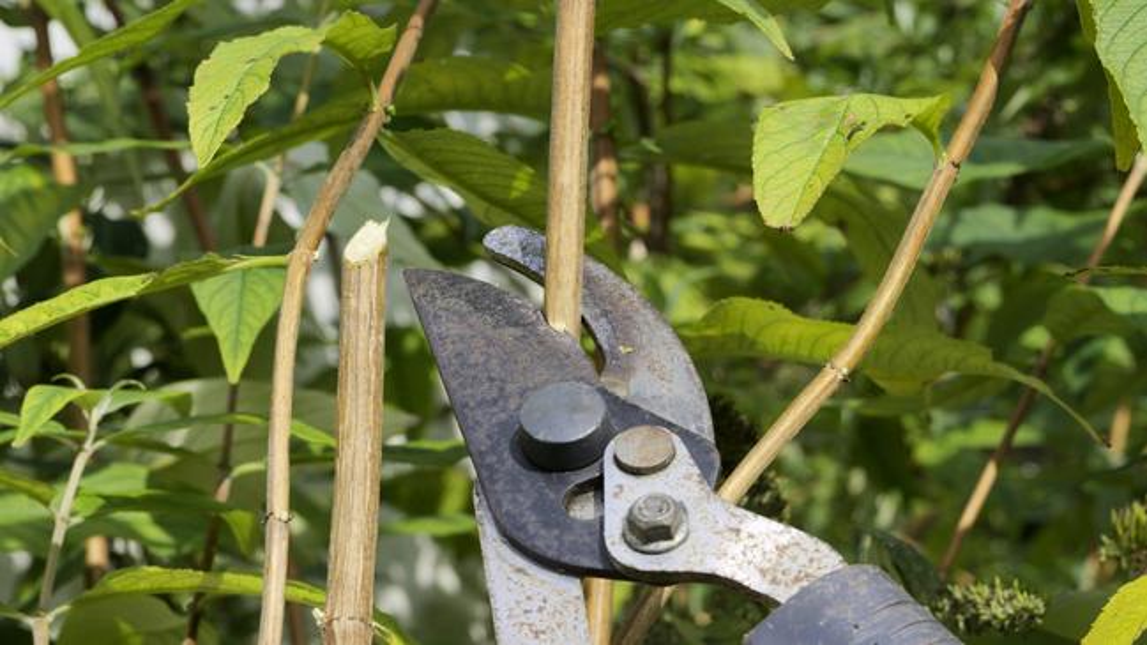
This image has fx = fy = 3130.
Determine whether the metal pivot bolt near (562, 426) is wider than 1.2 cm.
yes

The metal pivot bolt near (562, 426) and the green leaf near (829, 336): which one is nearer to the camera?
the metal pivot bolt

